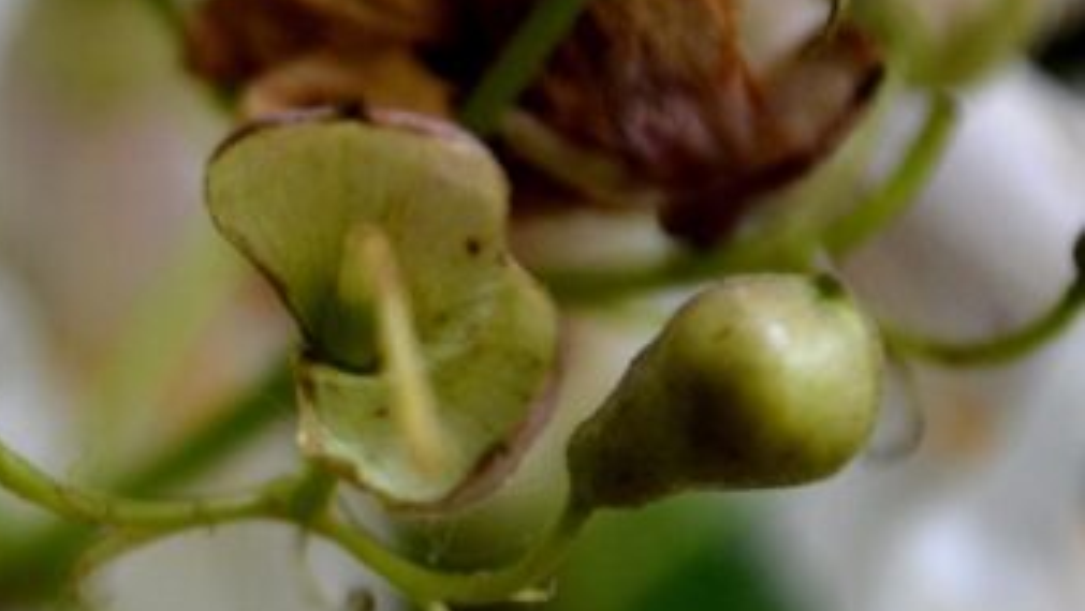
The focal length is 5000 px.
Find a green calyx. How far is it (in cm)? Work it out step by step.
Pixel: (394, 297)
Edge pixels: (307, 117), (484, 487)
Span in the image = √((484 - 307)² + (487 - 117)²) = 410 px
Actual span ≈ 1.3 cm
Distance from the camera = focal length · actual span / span in the image = 5000 · 1.3 / 410 = 15.9 cm
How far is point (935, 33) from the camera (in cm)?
19.8
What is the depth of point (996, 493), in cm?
23.8
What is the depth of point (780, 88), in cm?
17.9
